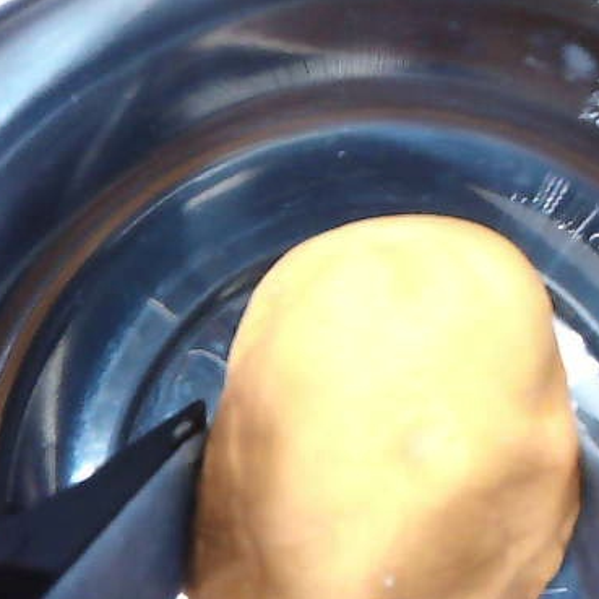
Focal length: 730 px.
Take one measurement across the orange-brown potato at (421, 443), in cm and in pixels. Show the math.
Real size ~ 6.0 cm
Endpoints: (208, 443), (577, 443)
Size in the image = 577 - 208 = 369 px
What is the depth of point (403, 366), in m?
0.108
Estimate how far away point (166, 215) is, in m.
0.154
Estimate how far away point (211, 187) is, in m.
0.154
